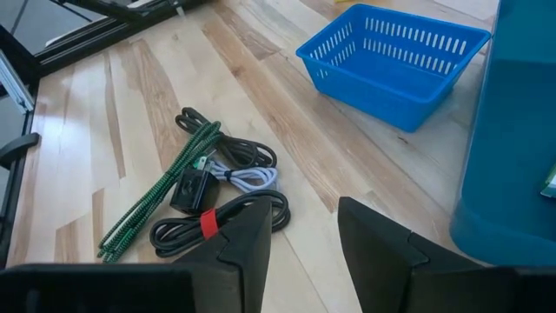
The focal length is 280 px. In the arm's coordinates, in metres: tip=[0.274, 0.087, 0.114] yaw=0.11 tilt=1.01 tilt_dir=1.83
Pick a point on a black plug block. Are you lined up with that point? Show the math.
Black plug block: at (197, 187)
Spot straight below the gripper: (331, 285)
Gap right in the image: about -0.113 m
Gap up in the image: about 0.083 m
Image right, in the arm's axes = (cos(yaw), sin(yaw)) = (cos(0.11), sin(0.11)) = (0.994, 0.110)
Image up, in the arm's axes = (-sin(yaw), cos(yaw)) = (-0.110, 0.994)
Move = gap right * image right + gap up * image up = -0.113 * (0.994, 0.110) + 0.083 * (-0.110, 0.994) = (-0.121, 0.070) m
New position = tip + move = (0.274, 0.087) + (-0.121, 0.070) = (0.153, 0.157) m
Length of the move = sqrt((-0.121)^2 + 0.070^2) = 0.140 m
Lined up (within 0.02 m)? 0.140 >= 0.02, so no
